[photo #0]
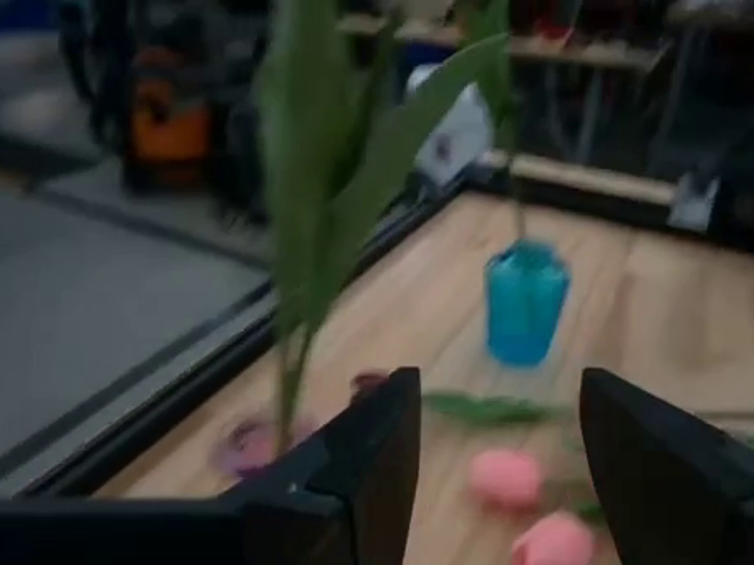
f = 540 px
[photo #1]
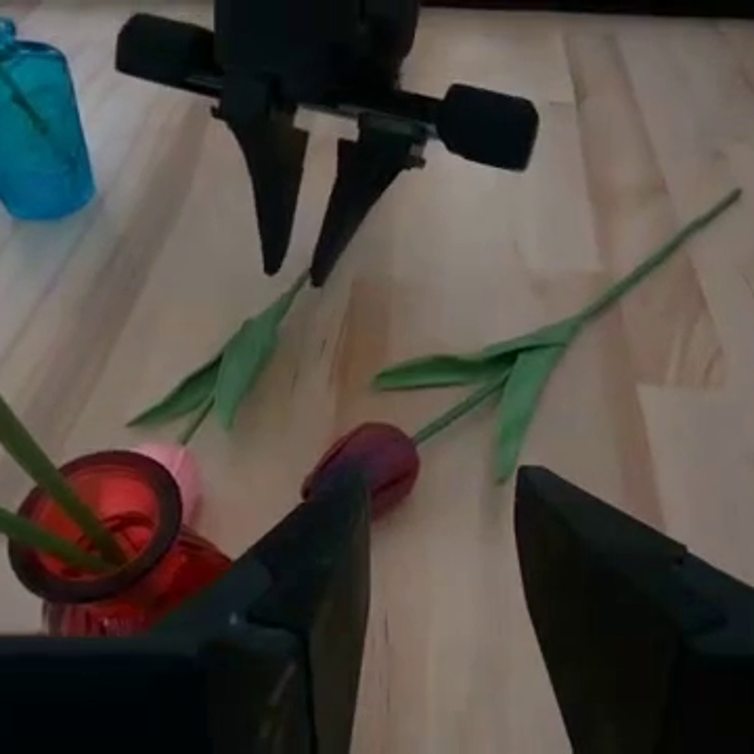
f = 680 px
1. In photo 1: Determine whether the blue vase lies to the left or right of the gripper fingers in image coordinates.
left
